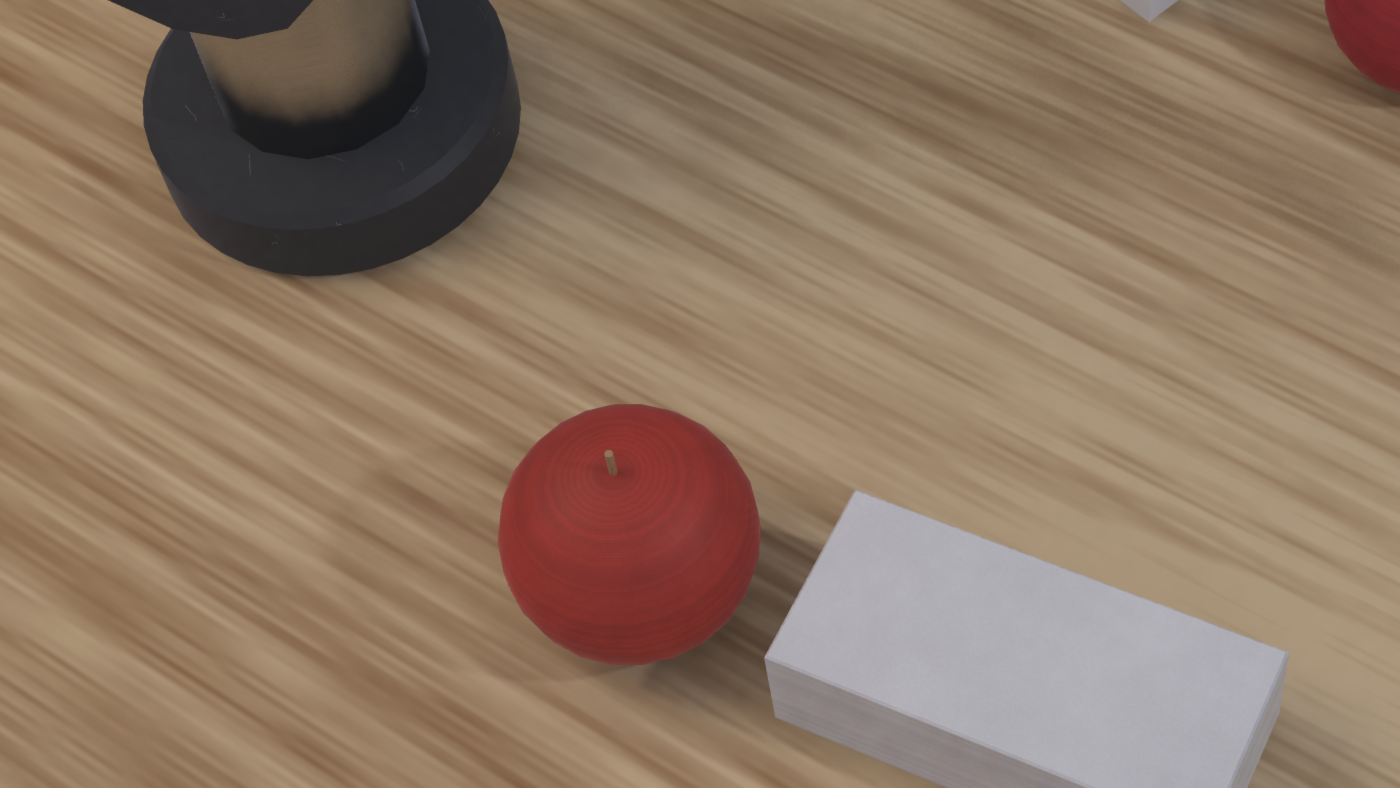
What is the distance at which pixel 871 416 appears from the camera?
0.876 metres

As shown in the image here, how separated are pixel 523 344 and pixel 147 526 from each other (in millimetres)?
137

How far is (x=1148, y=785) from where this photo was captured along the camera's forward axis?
29.62 inches

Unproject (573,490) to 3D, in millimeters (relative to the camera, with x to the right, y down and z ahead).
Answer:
(-37, 28, 789)

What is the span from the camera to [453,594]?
0.857m

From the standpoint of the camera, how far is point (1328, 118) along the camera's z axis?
922mm

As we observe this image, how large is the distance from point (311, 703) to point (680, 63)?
0.895ft

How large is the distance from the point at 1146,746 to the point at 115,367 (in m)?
0.377

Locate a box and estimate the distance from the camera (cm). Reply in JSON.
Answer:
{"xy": [1012, 666], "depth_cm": 77.7}

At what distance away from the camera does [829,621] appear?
0.791 metres

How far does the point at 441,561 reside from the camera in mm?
864

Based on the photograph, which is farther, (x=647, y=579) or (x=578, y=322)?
(x=578, y=322)

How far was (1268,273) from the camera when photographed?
890mm

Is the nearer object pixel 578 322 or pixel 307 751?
pixel 307 751

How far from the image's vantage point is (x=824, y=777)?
80.9cm

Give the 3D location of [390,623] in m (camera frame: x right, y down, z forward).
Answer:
(-0.098, 0.072, 0.853)

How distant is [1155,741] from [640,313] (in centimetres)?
24.4

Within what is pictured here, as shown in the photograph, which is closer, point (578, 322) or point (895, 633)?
point (895, 633)
